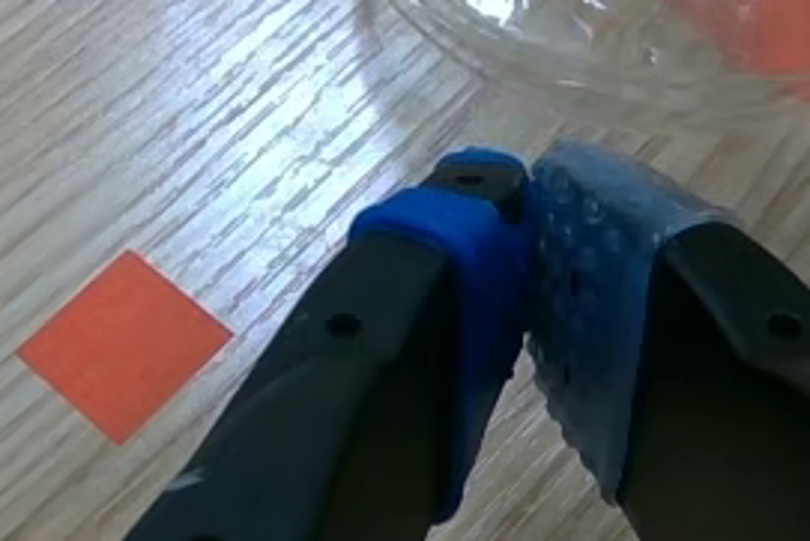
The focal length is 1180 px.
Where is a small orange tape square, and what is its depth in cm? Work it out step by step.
Pixel: (124, 342)
Endpoints: (67, 401), (177, 291)
Apparent span = √((177 - 67)² + (401 - 291)²) = 156 px
Physical span ≈ 1.9 cm
Distance = focal length × physical span / apparent span = 1180 × 1.9 / 156 = 14.4 cm
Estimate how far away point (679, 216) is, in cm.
10.4
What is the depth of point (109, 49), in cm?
17.5
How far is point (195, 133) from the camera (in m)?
0.167
